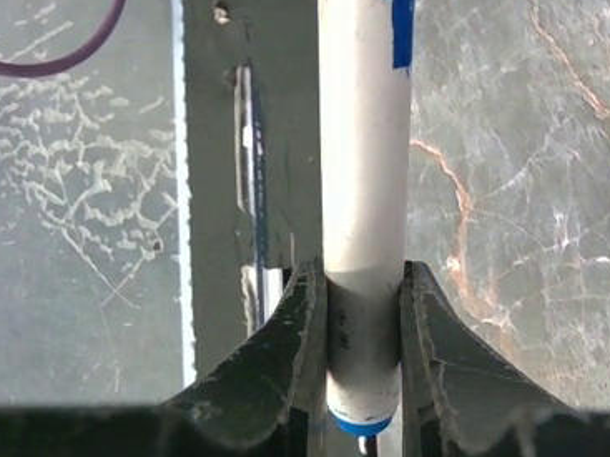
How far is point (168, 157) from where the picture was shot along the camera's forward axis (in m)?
0.399

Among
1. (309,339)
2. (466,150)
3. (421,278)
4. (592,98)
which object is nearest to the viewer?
(309,339)

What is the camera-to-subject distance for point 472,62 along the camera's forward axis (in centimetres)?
26.1

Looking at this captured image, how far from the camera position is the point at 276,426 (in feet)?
0.227

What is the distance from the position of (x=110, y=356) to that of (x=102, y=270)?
0.171ft

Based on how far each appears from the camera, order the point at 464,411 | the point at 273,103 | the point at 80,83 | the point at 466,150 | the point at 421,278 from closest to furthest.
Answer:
the point at 464,411, the point at 421,278, the point at 466,150, the point at 273,103, the point at 80,83

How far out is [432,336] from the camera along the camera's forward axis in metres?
0.100

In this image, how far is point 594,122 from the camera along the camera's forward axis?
8.95 inches

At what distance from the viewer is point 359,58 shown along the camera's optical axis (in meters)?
0.106

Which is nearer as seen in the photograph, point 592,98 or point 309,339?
point 309,339

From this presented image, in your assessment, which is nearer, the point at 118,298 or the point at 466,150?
the point at 466,150

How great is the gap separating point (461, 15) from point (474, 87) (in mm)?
28

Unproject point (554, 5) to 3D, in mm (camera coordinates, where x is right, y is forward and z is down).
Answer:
(86, 236, -77)

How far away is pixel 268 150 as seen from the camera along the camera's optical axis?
0.344 m

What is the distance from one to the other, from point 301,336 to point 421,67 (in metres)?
0.199

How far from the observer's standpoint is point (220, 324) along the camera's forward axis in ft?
1.215

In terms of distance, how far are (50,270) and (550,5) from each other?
1.251 feet

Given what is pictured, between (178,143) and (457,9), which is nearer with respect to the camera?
(457,9)

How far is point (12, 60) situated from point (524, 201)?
432 mm

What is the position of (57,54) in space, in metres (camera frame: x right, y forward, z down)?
(-0.164, 0.494, -0.117)

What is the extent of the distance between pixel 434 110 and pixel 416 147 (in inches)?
0.64

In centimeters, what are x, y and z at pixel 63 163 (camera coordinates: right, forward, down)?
(-15.7, 48.8, -4.3)

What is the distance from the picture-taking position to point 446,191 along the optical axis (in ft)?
0.890
